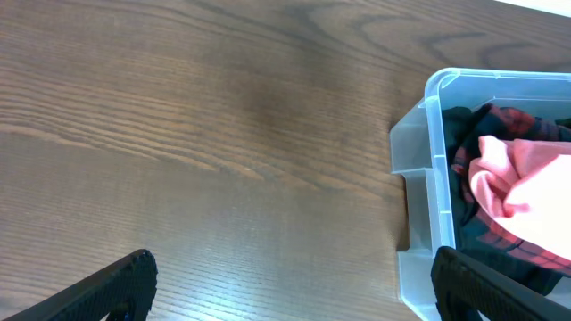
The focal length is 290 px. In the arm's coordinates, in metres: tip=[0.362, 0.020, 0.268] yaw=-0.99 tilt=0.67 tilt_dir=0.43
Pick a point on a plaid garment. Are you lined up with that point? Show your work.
Plaid garment: pixel (504, 123)
Spot straight below the gripper: (261, 231)
Offset right in the image: about 0.263 m
Offset up in the image: about 0.120 m
Image right, in the arm's axes = (cos(yaw), sin(yaw)) = (cos(-0.99), sin(-0.99)) = (0.549, -0.836)
Image up, in the arm's axes = (-sin(yaw), cos(yaw)) = (0.836, 0.549)
Move = offset right * image right + offset up * image up = 0.263 * (0.549, -0.836) + 0.120 * (0.836, 0.549) = (0.245, -0.154) m
Target = tip + move = (0.362, 0.020) + (0.245, -0.154) = (0.607, -0.134) m
Length of the move = sqrt(0.245^2 + (-0.154)^2) = 0.289 m
Lined up (within 0.02 m)? 0.289 >= 0.02, so no
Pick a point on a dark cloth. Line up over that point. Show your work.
Dark cloth: pixel (526, 259)
Spot straight below the gripper: (261, 231)
Offset right in the image: about 0.269 m
Offset up in the image: about -0.024 m
Image right, in the arm's axes = (cos(yaw), sin(yaw)) = (cos(-0.99), sin(-0.99)) = (0.549, -0.836)
Image up, in the arm's axes = (-sin(yaw), cos(yaw)) = (0.836, 0.549)
Move = offset right * image right + offset up * image up = 0.269 * (0.549, -0.836) + (-0.024) * (0.836, 0.549) = (0.128, -0.238) m
Target = tip + move = (0.362, 0.020) + (0.128, -0.238) = (0.490, -0.218) m
Length of the move = sqrt(0.128^2 + (-0.238)^2) = 0.270 m
Lined up before the move (within 0.02 m)? 0.270 >= 0.02, so no
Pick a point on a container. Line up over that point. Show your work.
Container: pixel (533, 92)
Spot straight below the gripper: (261, 231)
Offset right in the image: about 0.280 m
Offset up in the image: about 0.148 m
Image right, in the arm's axes = (cos(yaw), sin(yaw)) = (cos(-0.99), sin(-0.99)) = (0.549, -0.836)
Image up, in the arm's axes = (-sin(yaw), cos(yaw)) = (0.836, 0.549)
Move = offset right * image right + offset up * image up = 0.280 * (0.549, -0.836) + 0.148 * (0.836, 0.549) = (0.277, -0.153) m
Target = tip + move = (0.362, 0.020) + (0.277, -0.153) = (0.639, -0.133) m
Length of the move = sqrt(0.277^2 + (-0.153)^2) = 0.316 m
Lined up before the move (within 0.02 m)? 0.316 >= 0.02, so no
